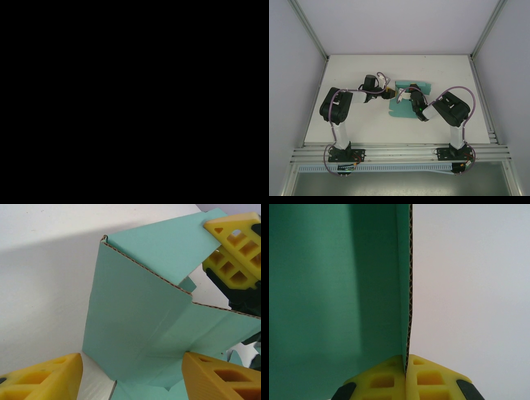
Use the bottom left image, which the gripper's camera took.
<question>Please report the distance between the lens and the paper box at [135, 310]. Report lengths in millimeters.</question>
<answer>76 mm</answer>
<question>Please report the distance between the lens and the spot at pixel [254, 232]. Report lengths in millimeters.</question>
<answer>98 mm</answer>
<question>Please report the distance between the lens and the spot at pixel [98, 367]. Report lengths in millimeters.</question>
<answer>136 mm</answer>
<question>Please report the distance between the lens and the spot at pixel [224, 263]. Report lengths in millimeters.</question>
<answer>115 mm</answer>
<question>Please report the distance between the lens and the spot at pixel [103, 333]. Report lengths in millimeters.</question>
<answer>101 mm</answer>
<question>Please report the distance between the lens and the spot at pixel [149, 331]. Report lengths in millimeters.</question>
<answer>80 mm</answer>
